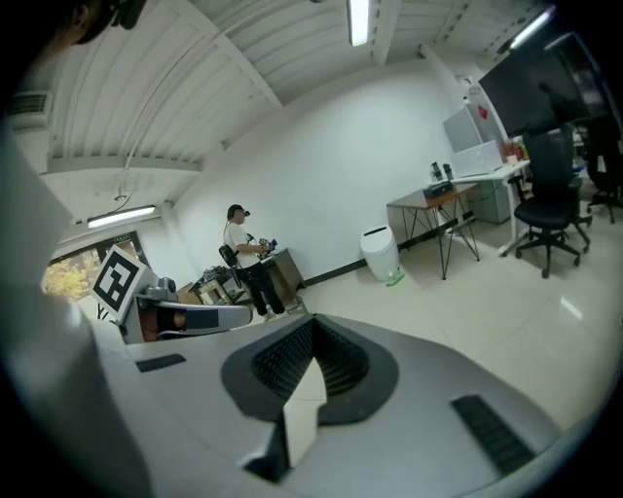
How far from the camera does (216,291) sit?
2.896 m

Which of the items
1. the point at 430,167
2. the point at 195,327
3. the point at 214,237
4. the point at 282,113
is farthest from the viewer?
the point at 214,237

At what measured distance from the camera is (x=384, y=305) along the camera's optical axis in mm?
1252

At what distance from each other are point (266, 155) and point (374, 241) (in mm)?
1945

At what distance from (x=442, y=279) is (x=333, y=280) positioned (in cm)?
143.1

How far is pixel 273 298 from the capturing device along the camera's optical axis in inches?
69.96

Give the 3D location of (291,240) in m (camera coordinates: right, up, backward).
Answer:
(-0.353, 0.078, -2.259)

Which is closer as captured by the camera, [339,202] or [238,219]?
[238,219]

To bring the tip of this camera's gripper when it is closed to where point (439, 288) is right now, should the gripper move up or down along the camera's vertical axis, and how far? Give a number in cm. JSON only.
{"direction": "down", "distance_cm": 32.7}

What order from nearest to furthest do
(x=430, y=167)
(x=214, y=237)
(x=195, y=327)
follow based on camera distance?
(x=195, y=327)
(x=430, y=167)
(x=214, y=237)

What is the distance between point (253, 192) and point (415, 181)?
2371 mm

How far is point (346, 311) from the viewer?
143.7cm

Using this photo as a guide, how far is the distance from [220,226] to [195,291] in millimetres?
1498

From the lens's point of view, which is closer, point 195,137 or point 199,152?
point 195,137

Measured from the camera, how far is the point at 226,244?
156.8 cm

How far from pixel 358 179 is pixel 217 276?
2.736 meters

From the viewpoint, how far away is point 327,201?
1986 millimetres

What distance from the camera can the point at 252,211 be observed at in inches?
88.23

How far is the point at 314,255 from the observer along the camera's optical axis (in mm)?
2254

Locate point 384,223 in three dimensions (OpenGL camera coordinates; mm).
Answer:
(984, 314, -1920)

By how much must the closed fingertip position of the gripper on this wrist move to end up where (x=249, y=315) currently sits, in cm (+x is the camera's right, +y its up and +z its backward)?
(-7.3, -3.4, -5.7)

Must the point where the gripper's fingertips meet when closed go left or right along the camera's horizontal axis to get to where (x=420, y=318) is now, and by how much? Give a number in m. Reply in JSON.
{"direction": "right", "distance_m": 0.825}

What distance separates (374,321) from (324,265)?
1232 millimetres

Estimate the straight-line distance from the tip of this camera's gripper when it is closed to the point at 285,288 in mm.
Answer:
2030

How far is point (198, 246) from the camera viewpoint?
2711mm

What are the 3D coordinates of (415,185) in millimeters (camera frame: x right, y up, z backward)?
(1373, 825, -1691)
